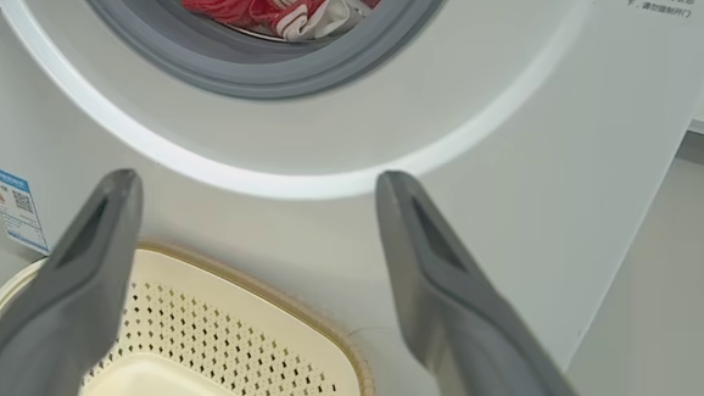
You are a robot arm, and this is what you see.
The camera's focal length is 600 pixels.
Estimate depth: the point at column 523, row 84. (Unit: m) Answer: 0.351
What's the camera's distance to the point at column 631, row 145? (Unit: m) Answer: 0.347
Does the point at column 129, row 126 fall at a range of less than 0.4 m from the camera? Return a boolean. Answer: False
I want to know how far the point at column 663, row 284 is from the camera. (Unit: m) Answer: 0.785
